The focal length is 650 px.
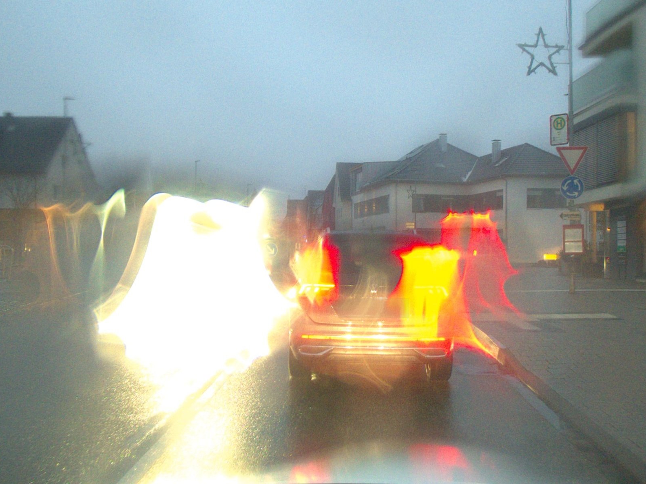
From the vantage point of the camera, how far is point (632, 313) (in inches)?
460

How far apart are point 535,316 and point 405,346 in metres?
6.12

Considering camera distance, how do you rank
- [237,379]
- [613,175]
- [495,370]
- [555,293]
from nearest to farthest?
1. [237,379]
2. [495,370]
3. [555,293]
4. [613,175]

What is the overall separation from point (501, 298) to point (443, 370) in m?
9.30

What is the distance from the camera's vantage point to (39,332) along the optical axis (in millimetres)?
9954

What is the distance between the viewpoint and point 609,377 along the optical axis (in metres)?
6.98

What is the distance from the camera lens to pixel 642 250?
22.9m

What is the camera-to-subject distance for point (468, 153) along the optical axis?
231 ft

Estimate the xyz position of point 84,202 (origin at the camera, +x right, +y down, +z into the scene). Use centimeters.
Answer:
(-2444, -386, 6748)

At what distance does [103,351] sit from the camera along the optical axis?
8.68 meters

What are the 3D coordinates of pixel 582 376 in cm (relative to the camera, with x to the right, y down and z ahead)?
(290, 143, 722)

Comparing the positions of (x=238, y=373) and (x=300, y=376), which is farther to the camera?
(x=238, y=373)

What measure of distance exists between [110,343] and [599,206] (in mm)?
23167

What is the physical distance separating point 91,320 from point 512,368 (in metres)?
7.23

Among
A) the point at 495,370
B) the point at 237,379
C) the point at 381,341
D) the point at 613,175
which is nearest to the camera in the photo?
the point at 381,341

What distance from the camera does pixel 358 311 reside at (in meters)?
6.43

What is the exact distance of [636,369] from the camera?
729 cm

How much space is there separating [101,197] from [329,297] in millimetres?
71625

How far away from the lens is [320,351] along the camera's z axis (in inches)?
253

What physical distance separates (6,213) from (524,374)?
59491 mm

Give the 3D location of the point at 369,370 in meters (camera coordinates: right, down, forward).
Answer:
(0.45, 1.19, 6.35)

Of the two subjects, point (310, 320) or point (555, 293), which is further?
point (555, 293)

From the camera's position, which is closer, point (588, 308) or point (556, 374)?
point (556, 374)
